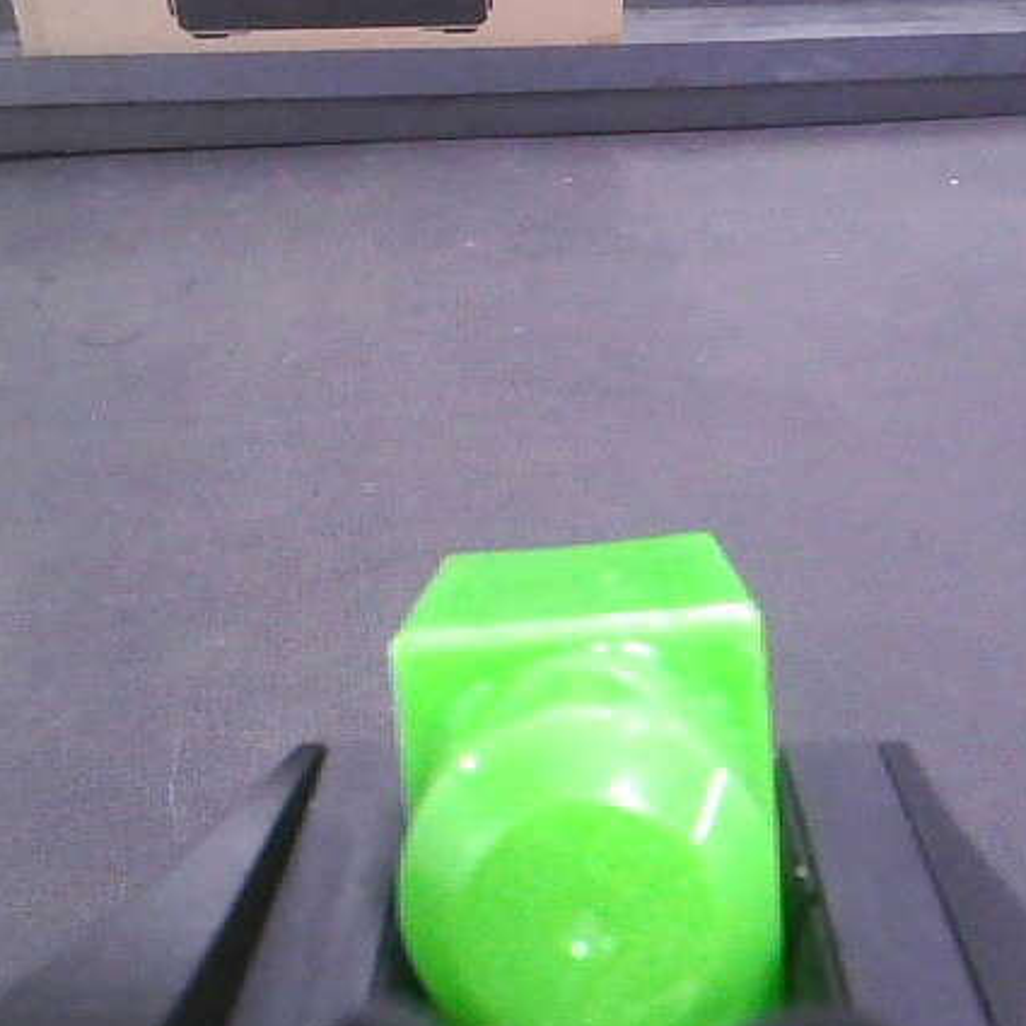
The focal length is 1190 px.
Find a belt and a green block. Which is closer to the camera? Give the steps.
Belt: pixel (805, 368), depth: about 77.5 cm
Green block: pixel (575, 657), depth: about 10.4 cm
Comparison: 10.4 < 77.5
Answer: green block
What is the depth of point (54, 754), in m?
0.529
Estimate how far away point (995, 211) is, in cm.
94.6
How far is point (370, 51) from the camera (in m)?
0.939
